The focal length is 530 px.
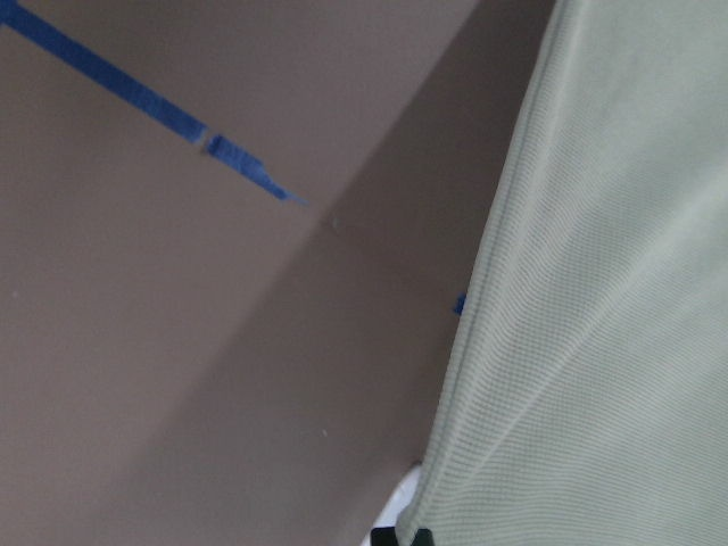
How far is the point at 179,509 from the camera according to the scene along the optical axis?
0.261 metres

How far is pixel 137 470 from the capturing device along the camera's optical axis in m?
0.254

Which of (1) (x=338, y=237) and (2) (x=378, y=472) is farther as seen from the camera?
(2) (x=378, y=472)

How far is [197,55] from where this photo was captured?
0.753 ft

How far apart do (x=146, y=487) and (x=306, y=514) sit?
0.081 m

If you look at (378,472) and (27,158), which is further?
(378,472)

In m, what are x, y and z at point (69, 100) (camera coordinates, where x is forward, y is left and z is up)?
(0.223, 0.124, 0.074)

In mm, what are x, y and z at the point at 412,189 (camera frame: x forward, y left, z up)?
(256, -23, 42)

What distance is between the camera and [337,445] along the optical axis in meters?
0.271

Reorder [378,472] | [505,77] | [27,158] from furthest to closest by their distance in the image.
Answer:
[378,472], [505,77], [27,158]

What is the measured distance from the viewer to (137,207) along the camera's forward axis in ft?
0.770

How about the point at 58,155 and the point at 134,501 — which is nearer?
the point at 58,155

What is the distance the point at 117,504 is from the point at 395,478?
5.42 inches

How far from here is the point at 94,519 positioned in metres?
0.254

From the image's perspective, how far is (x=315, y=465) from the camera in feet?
0.889

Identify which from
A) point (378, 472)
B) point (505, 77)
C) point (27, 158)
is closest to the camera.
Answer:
point (27, 158)

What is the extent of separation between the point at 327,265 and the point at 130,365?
0.102 metres

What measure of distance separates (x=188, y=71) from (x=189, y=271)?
0.088 meters

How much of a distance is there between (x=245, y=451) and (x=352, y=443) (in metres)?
0.054

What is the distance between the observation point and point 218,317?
25.0cm

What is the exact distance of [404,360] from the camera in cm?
27.0

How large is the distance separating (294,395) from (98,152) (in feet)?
0.466

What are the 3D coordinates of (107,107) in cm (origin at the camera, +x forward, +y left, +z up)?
(22.6, 11.0, 7.2)
